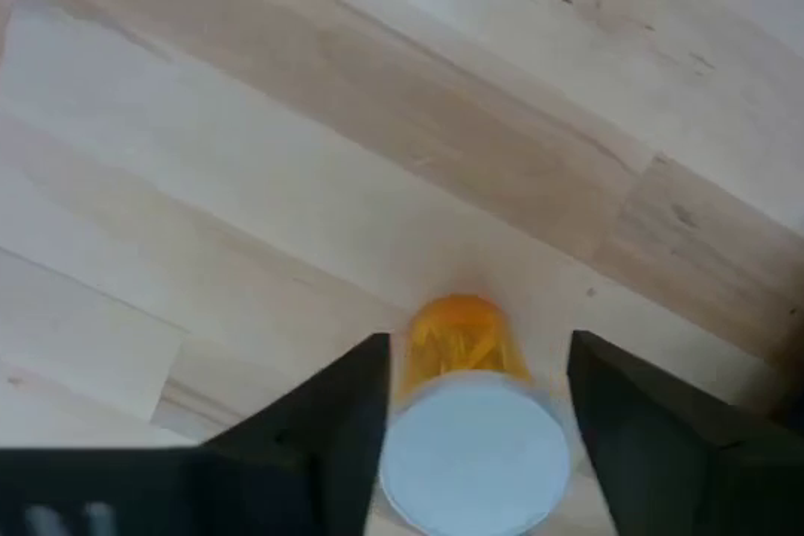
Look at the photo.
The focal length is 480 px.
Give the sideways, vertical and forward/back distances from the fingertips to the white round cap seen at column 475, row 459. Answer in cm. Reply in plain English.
Relative to the gripper's fingertips, the white round cap seen at column 475, row 459 is positioned 0.2 cm to the left, 2.0 cm down and 1.2 cm back.
